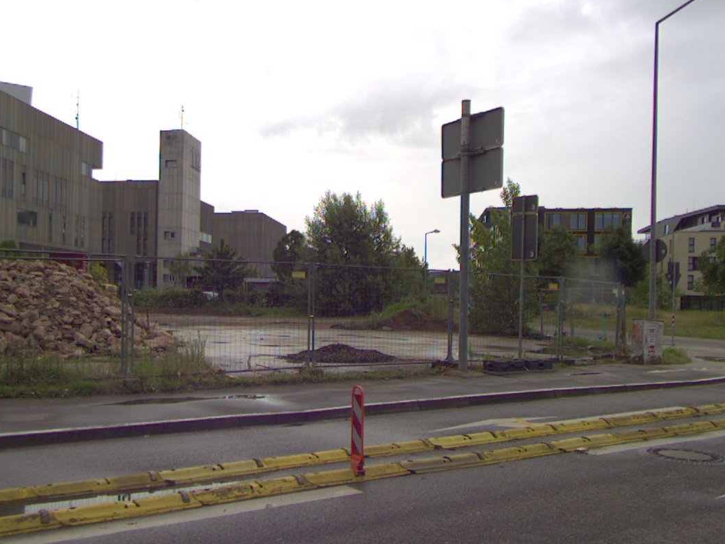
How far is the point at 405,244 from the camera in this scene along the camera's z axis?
58022 mm

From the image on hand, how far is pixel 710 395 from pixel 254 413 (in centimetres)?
764

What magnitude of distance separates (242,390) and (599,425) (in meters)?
5.31

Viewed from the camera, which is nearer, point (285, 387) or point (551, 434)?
point (551, 434)

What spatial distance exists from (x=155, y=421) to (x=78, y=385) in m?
2.25

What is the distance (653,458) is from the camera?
22.5ft

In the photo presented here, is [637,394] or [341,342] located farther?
[341,342]

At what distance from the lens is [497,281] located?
30.1 meters

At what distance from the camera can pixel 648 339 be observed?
57.9 ft

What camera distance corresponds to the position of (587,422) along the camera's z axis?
884cm

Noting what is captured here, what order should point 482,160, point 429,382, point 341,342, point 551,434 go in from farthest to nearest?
1. point 341,342
2. point 482,160
3. point 429,382
4. point 551,434

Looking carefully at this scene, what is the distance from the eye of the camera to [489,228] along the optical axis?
2969cm

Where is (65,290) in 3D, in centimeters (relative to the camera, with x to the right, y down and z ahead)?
(-740, 44, 1609)

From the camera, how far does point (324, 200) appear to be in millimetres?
48585

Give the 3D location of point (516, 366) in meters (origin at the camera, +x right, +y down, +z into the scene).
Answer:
(3.06, 1.86, 14.31)

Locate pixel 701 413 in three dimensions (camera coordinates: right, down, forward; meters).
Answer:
(4.17, 1.71, 9.11)

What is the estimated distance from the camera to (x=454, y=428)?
8.19 m

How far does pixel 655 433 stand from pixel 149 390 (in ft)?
21.9

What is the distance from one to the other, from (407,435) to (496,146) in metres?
7.40

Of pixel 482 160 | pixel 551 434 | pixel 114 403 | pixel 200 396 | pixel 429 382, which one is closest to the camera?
pixel 551 434

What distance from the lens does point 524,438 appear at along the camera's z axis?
776cm

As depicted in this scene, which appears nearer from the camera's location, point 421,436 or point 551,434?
point 421,436

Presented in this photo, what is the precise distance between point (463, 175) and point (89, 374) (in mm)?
8006
